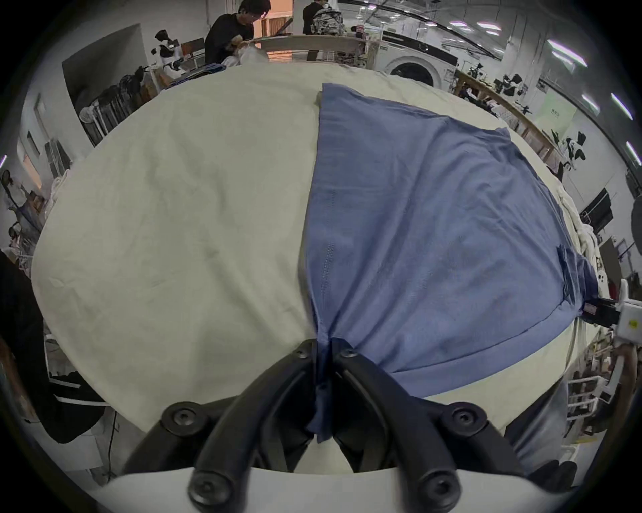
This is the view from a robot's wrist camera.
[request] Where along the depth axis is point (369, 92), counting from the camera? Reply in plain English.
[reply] Seen from the camera, point (369, 92) lies at a depth of 12.9 in.
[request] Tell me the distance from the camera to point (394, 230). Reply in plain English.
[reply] The photo places point (394, 230) at a depth of 6.3 in.
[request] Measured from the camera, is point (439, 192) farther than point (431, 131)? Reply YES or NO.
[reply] NO
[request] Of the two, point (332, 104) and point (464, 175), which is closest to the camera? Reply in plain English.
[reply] From the camera's viewpoint, the closer of point (332, 104) and point (464, 175) is point (464, 175).
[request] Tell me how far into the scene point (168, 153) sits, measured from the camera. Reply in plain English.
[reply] From where the picture was taken, point (168, 153) is about 7.4 in away.
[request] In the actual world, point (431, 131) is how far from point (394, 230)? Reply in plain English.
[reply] The straight-line distance between point (431, 131) and point (394, 230) is 7.7 in.
